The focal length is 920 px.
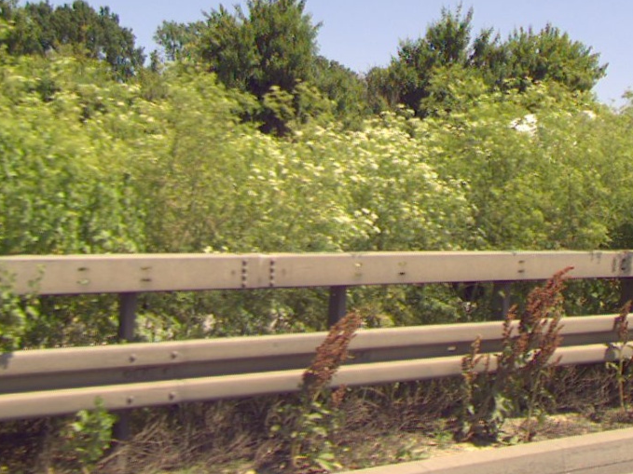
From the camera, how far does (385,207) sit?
6205 millimetres

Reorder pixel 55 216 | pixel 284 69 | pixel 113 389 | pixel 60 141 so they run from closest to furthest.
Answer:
pixel 113 389, pixel 55 216, pixel 60 141, pixel 284 69

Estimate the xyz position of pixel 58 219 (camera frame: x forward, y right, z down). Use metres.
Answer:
(4.67, -1.32, -0.09)

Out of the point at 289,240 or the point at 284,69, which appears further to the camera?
the point at 284,69

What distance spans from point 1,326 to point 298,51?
104 feet

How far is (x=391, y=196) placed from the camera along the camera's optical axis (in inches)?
243

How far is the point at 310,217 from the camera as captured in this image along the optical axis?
19.7 feet

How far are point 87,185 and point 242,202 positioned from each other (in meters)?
1.13

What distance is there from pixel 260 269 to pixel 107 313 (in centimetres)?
101

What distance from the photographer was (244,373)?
4954 mm

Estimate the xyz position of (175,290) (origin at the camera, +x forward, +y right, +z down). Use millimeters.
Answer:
(4863, -749, 268)

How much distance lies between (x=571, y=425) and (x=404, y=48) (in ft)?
116

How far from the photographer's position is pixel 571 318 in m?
6.21

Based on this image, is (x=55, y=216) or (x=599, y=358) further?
(x=599, y=358)

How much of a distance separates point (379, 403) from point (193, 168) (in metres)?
1.93

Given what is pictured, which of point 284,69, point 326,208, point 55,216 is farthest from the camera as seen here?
point 284,69

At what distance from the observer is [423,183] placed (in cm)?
651

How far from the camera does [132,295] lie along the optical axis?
4941mm

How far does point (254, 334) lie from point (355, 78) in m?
34.2

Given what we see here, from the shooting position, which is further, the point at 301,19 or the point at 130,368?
the point at 301,19

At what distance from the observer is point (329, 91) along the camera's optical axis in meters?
36.6

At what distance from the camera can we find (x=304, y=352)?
4.56m

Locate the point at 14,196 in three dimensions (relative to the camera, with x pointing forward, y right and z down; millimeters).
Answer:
(4664, -1545, -202)
